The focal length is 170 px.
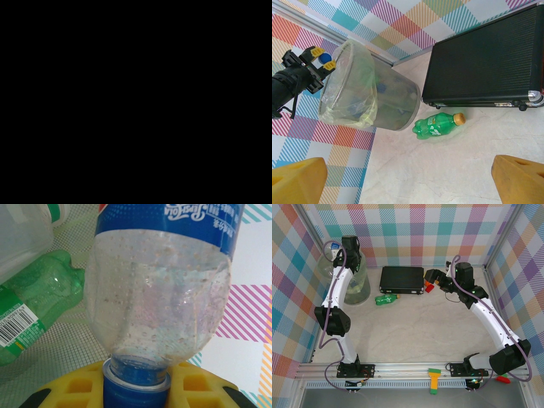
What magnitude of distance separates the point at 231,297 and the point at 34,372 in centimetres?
28.2

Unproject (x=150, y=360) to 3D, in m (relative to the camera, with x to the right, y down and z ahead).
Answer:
(0.006, 0.020, 0.061)

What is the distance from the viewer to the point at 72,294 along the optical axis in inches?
6.75

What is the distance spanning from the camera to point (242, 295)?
25.6cm

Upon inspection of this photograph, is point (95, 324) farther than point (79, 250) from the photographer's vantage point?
No

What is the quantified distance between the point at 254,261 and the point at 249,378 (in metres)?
0.185

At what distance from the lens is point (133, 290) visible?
0.058 m

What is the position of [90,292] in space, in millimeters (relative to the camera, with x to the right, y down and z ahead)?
(-18, -6, 70)

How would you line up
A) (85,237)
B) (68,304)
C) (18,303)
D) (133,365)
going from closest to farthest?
(133,365)
(18,303)
(68,304)
(85,237)

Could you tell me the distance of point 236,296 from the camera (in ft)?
0.854

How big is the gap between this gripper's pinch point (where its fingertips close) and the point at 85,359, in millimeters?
79

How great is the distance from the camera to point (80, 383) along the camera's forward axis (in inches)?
2.75

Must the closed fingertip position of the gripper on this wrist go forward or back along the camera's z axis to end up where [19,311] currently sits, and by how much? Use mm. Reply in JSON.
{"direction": "forward", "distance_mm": 36}

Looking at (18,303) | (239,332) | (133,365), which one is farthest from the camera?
(239,332)

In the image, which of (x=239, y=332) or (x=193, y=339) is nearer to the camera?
(x=193, y=339)

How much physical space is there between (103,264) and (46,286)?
107 mm

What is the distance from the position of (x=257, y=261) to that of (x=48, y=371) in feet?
0.986

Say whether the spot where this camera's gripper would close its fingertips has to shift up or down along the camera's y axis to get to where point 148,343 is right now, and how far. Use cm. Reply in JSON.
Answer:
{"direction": "up", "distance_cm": 2.2}

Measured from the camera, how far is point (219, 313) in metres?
0.066

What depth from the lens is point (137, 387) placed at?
6.0cm

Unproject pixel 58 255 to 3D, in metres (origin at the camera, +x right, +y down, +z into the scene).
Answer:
(-0.075, -0.051, 0.165)

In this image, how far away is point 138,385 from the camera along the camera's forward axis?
0.201 ft

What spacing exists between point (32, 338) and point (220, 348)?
0.913ft

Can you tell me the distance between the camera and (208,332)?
0.213 ft

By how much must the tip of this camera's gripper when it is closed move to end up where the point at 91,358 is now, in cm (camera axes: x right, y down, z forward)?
(-4.1, 1.4, 6.3)

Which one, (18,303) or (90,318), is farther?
(18,303)

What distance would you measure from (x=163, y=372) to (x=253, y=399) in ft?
0.998
